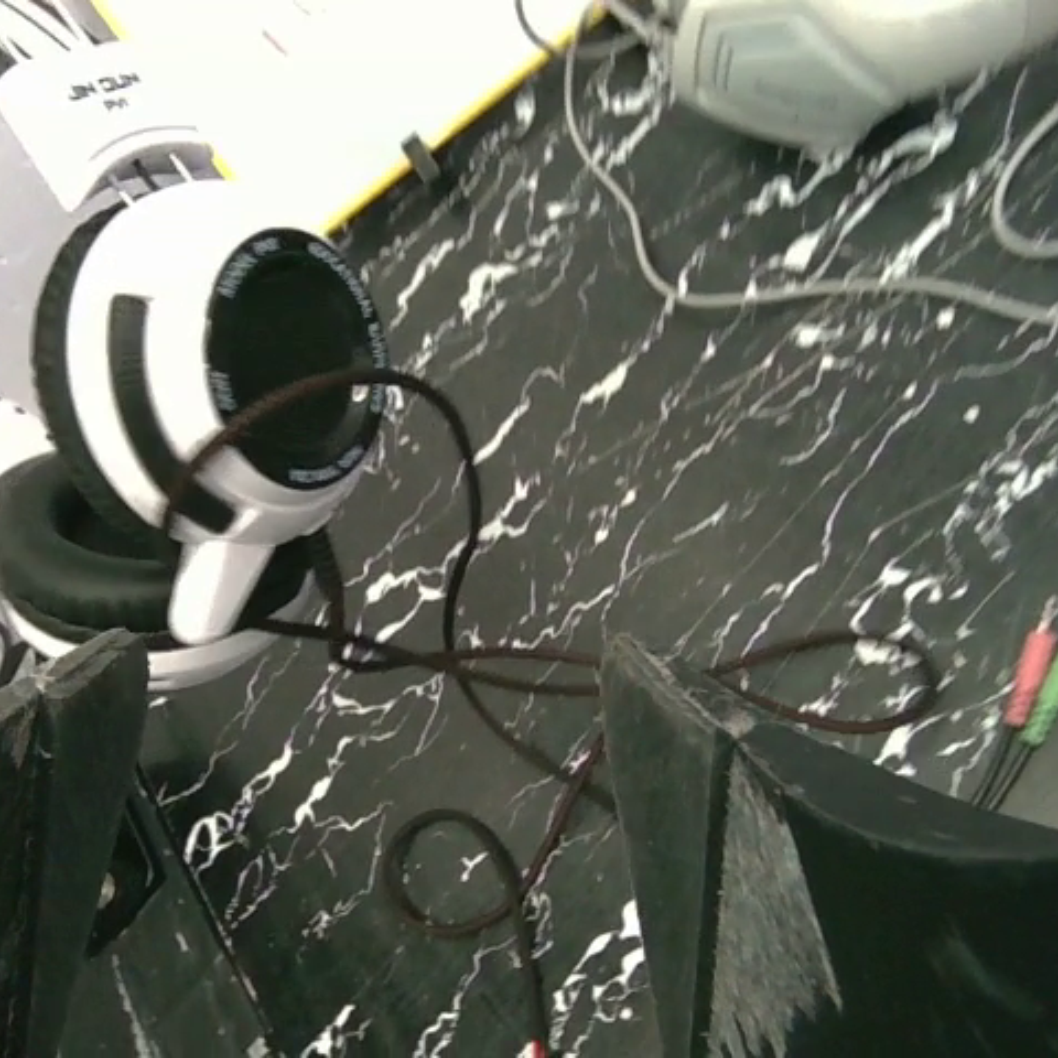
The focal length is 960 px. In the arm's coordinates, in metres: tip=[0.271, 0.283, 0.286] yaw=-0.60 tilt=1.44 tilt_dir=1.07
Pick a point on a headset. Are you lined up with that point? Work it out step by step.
Headset: pixel (206, 307)
Going straight down, the gripper lands at: (830, 898)
Error right in the picture ≈ -0.048 m
Error up in the picture ≈ 0.100 m
Picture right, in the arm's axes = (cos(yaw), sin(yaw)) = (cos(-0.60), sin(-0.60)) = (0.825, -0.565)
Picture up, in the arm's axes = (-sin(yaw), cos(yaw)) = (0.565, 0.825)
Move = error right * picture right + error up * picture up = -0.048 * (0.825, -0.565) + 0.100 * (0.565, 0.825) = (0.017, 0.110) m
New position = tip + move = (0.271, 0.283) + (0.017, 0.110) = (0.288, 0.393) m
Distance to move = sqrt(0.017^2 + 0.110^2) = 0.111 m
Lined up (within 0.02 m)? 0.111 >= 0.02, so no
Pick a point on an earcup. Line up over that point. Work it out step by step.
Earcup: pixel (82, 578)
Going straight down, the gripper lands at: (830, 898)
Error right in the picture ≈ -0.126 m
Error up in the picture ≈ 0.067 m
Picture right, in the arm's axes = (cos(yaw), sin(yaw)) = (cos(-0.60), sin(-0.60)) = (0.825, -0.565)
Picture up, in the arm's axes = (-sin(yaw), cos(yaw)) = (0.565, 0.825)
Move = error right * picture right + error up * picture up = -0.126 * (0.825, -0.565) + 0.067 * (0.565, 0.825) = (-0.066, 0.126) m
New position = tip + move = (0.271, 0.283) + (-0.066, 0.126) = (0.205, 0.409) m
Distance to move = sqrt((-0.066)^2 + 0.126^2) = 0.142 m
Lined up before the move (within 0.02 m)? 0.142 >= 0.02, so no
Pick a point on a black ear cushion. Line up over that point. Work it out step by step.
Black ear cushion: pixel (139, 534)
Going straight down, the gripper lands at: (830, 898)
Error right in the picture ≈ -0.100 m
Error up in the picture ≈ 0.071 m
Picture right, in the arm's axes = (cos(yaw), sin(yaw)) = (cos(-0.60), sin(-0.60)) = (0.825, -0.565)
Picture up, in the arm's axes = (-sin(yaw), cos(yaw)) = (0.565, 0.825)
Move = error right * picture right + error up * picture up = -0.100 * (0.825, -0.565) + 0.071 * (0.565, 0.825) = (-0.042, 0.115) m
New position = tip + move = (0.271, 0.283) + (-0.042, 0.115) = (0.229, 0.398) m
Distance to move = sqrt((-0.042)^2 + 0.115^2) = 0.122 m
Lined up before the move (within 0.02 m)? 0.122 >= 0.02, so no
